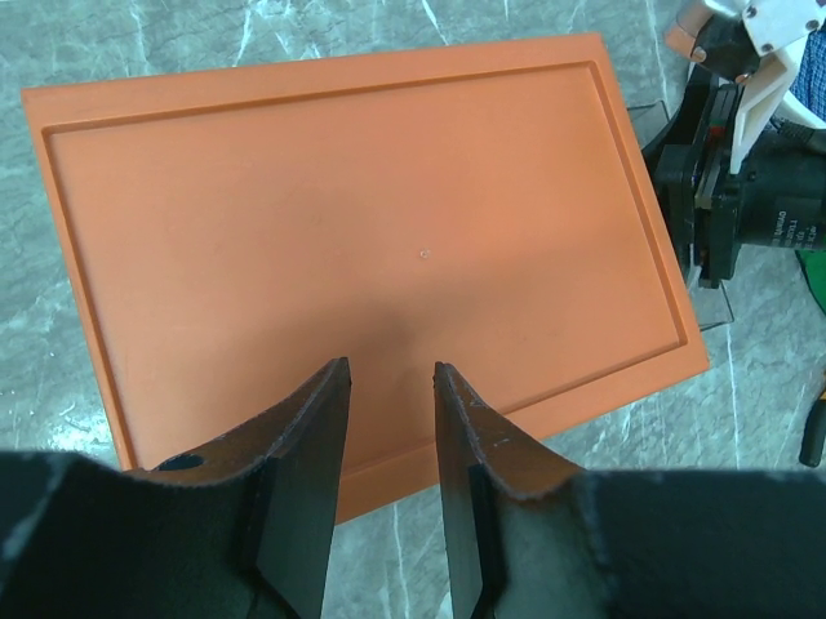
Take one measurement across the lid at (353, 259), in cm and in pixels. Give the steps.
Actual size ≈ 22.8 cm
Opposite edges: (86, 331), (649, 180)
Size in the image = √((649 - 86)² + (331 - 180)²) = 583 px
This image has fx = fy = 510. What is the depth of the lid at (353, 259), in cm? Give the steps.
Depth = focal length · actual size / size in the image = 510 · 22.8 / 583 = 19.9 cm
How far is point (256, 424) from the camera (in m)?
0.093
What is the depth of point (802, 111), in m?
0.356
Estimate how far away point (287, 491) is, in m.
0.079
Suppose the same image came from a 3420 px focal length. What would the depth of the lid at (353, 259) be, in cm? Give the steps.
Depth = focal length · actual size / size in the image = 3420 · 22.8 / 583 = 133.7 cm
